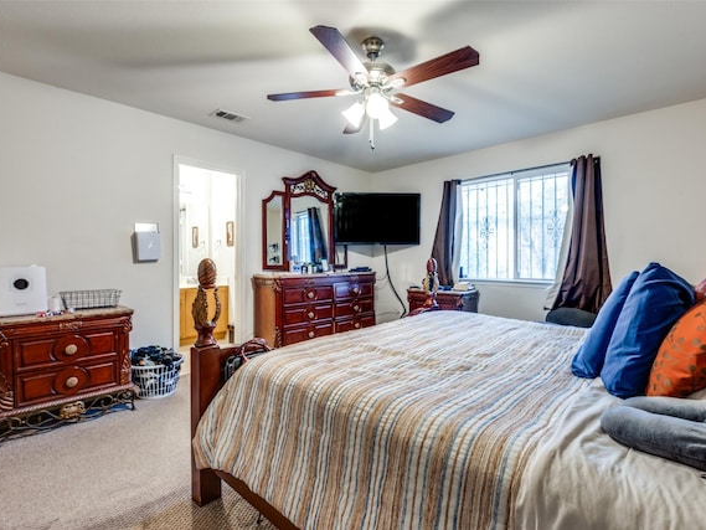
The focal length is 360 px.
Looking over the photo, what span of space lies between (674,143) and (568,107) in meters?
0.94

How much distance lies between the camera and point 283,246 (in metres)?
4.33

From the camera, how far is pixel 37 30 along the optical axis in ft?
6.80

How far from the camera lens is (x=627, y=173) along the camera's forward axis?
327 cm

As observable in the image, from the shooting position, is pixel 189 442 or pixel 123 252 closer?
pixel 189 442

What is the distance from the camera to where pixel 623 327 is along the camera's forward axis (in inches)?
50.6

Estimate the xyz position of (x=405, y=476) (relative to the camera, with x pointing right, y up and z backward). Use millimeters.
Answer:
(147, -594, -1005)

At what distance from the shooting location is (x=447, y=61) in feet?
5.83

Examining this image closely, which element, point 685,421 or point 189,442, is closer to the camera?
point 685,421

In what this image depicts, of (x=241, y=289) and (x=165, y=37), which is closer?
(x=165, y=37)

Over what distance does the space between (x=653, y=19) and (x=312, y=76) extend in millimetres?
2006

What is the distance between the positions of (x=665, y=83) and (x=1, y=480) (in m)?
4.90

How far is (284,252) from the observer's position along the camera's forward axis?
4330mm

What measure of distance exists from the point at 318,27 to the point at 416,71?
23.9 inches

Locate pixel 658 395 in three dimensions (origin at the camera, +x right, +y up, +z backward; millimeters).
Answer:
(905, -386, -1045)

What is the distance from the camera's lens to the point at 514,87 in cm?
268

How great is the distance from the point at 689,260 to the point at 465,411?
3179mm

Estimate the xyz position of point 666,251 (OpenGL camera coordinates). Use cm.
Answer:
(273, 12, -307)

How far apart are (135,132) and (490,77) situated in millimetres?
2981

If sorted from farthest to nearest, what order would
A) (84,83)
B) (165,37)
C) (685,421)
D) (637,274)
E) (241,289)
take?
(241,289) > (84,83) > (165,37) > (637,274) > (685,421)

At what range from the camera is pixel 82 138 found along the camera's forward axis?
2.93 m

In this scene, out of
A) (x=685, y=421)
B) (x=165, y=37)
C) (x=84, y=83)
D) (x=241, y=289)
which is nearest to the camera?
(x=685, y=421)

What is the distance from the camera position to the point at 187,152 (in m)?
3.52
